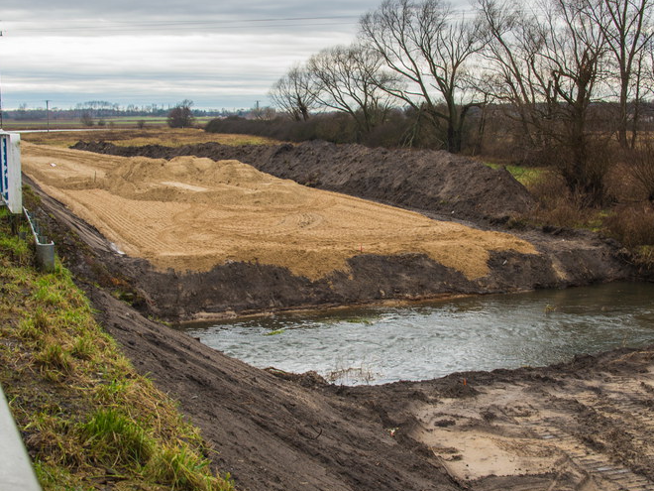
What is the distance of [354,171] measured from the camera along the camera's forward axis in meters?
36.6

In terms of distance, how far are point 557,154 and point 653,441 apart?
20806mm

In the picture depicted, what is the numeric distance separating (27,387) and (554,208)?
23.2m

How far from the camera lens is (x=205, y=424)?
5520 mm

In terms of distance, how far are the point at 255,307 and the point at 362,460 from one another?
10010 millimetres

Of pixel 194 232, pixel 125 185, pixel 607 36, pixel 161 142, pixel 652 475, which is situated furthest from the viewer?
pixel 161 142

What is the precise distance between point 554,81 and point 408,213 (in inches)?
432

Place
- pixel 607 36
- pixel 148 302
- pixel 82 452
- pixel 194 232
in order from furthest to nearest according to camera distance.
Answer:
1. pixel 607 36
2. pixel 194 232
3. pixel 148 302
4. pixel 82 452

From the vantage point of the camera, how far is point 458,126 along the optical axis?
47.0 m

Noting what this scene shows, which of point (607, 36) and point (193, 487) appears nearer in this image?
point (193, 487)

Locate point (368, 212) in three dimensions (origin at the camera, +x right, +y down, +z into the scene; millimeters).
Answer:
(1443, -1142, 25351)

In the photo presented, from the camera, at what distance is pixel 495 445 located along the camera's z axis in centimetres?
834

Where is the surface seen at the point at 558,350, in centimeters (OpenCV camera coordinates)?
(433, 197, 1343)

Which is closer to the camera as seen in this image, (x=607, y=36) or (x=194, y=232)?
(x=194, y=232)

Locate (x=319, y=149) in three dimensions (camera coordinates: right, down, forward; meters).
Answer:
(-0.42, -5.57, 42.20)

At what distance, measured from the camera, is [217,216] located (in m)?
23.1

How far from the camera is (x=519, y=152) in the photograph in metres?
37.1

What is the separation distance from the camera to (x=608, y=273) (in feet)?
66.4

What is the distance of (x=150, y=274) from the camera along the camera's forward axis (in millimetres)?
16699

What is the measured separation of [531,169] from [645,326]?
20.1 m

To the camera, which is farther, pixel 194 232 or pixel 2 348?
pixel 194 232

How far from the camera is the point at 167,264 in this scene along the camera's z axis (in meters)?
17.1

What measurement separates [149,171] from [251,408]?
25986 millimetres
